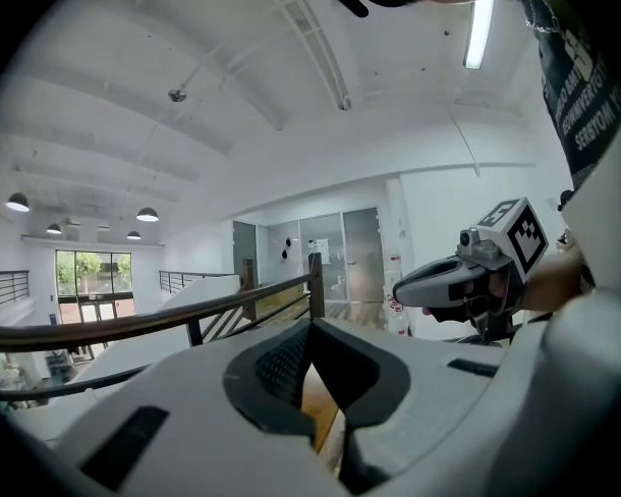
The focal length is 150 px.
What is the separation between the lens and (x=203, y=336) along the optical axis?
72.67 inches

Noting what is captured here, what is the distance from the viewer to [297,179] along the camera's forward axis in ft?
7.523

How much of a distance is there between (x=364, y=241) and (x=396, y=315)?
236.4cm

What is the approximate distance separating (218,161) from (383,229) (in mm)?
4585

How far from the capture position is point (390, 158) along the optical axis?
68.47 inches

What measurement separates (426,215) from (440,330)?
148.1cm

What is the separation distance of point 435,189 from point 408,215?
497mm

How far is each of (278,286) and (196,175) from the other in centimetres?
465.9

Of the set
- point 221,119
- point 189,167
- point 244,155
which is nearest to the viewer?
point 221,119

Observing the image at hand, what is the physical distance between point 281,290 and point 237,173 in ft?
9.373

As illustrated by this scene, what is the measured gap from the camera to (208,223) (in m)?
3.394

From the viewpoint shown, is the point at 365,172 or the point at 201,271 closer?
the point at 365,172

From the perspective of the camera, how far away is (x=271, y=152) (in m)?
2.557

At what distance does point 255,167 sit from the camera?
2.710 metres

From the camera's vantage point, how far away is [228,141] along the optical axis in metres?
2.793

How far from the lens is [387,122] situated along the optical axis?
1.735 metres

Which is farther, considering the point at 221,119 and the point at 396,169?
the point at 221,119

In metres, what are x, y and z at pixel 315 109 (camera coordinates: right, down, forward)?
(0.088, -2.459, 2.164)

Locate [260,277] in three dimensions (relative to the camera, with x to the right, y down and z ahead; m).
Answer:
(-1.583, 0.920, 4.690)

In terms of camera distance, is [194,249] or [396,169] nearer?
[396,169]

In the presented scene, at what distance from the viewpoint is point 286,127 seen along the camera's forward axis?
2424 millimetres

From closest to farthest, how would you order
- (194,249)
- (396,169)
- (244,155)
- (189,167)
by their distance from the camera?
(396,169), (244,155), (189,167), (194,249)

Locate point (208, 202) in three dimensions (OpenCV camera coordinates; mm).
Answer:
(-2600, -1170, 3403)
